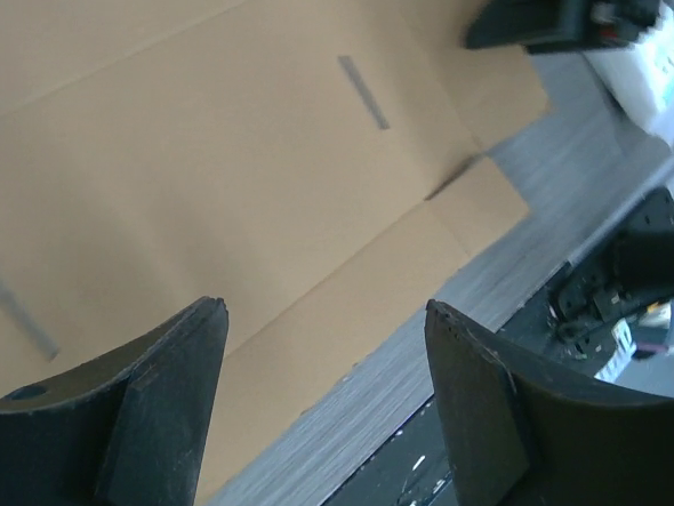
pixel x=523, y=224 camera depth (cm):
38.8
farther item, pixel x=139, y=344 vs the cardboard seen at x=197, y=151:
cardboard seen at x=197, y=151
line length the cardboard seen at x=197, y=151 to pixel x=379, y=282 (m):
0.152
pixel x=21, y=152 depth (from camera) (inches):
9.3
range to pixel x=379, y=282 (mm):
324
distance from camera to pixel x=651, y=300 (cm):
39.7
